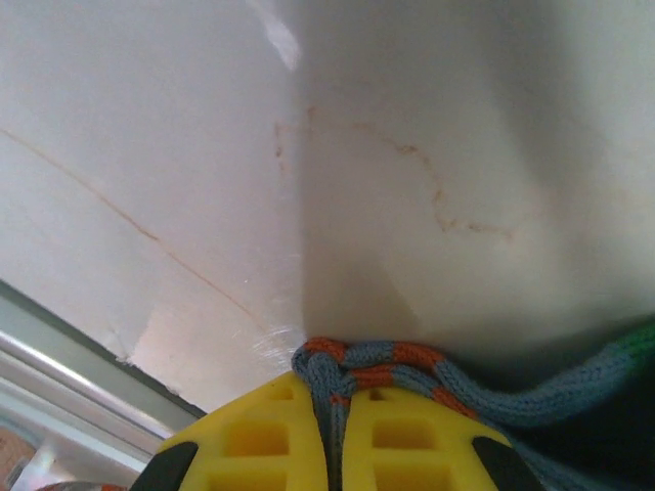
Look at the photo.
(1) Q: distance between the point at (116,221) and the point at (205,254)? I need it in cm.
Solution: 1.7 cm
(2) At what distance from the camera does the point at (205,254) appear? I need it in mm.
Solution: 73 mm
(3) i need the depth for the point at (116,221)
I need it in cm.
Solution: 7.2 cm
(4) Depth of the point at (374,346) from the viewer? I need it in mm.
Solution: 80 mm
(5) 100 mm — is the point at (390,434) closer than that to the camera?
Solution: yes
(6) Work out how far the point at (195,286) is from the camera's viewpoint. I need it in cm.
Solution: 8.1 cm
